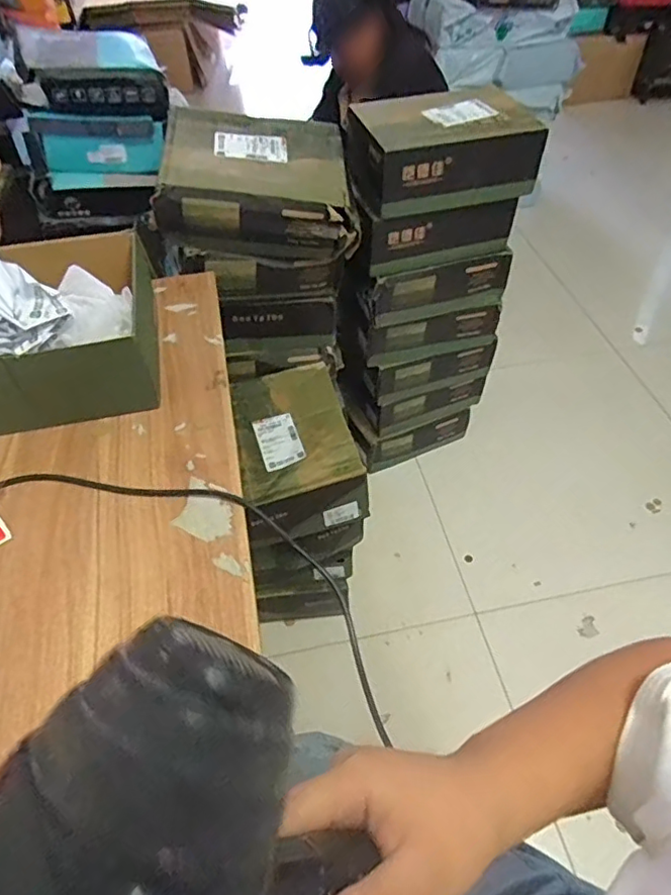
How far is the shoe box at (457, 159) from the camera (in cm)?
108.5
